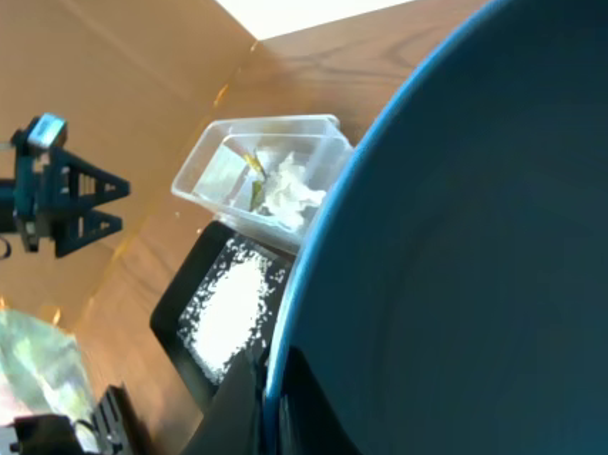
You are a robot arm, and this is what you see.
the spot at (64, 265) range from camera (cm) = 98.1
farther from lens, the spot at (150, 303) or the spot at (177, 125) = spot at (177, 125)
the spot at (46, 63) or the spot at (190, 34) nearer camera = spot at (46, 63)
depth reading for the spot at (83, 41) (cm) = 86.6
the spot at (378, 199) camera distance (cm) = 11.3
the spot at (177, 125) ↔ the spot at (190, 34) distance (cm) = 20.0
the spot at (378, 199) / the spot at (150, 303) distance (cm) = 75.2
